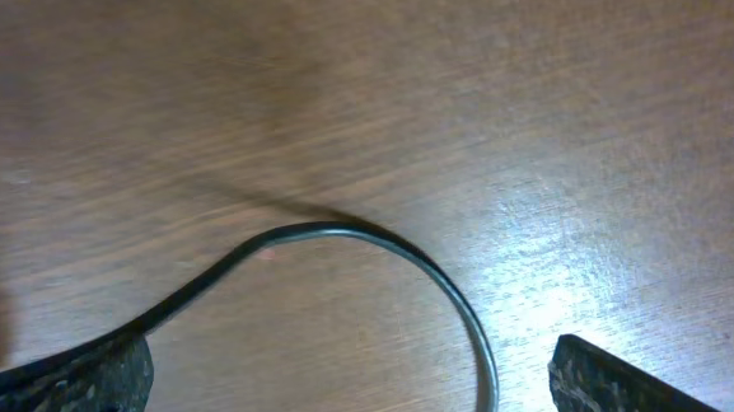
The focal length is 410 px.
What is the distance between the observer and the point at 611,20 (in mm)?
153

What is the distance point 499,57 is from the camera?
152 millimetres

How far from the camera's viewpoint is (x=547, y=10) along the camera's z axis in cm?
14.9

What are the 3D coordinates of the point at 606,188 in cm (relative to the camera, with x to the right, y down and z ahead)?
(9.9, -0.7, 17.4)

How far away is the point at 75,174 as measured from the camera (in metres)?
0.146

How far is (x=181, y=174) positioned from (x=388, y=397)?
13.6 centimetres

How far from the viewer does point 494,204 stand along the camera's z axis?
0.559 ft

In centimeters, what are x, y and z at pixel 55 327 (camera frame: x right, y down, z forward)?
(-12.8, 5.0, 16.3)

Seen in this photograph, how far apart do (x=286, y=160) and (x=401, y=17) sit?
0.065m

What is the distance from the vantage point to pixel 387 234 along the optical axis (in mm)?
169

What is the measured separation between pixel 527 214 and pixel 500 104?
1.87 inches

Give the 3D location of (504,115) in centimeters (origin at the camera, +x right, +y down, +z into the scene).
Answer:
(5.2, -3.5, 15.9)

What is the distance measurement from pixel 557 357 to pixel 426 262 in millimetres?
82

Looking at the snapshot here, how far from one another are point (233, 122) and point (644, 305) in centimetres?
20.0

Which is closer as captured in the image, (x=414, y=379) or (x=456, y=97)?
(x=456, y=97)

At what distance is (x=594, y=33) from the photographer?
0.504 feet

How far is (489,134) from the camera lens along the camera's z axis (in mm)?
161

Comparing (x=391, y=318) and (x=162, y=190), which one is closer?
(x=162, y=190)

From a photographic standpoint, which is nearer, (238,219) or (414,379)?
(238,219)

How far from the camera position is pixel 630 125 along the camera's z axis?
16.7 centimetres

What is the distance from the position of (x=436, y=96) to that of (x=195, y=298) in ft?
0.408
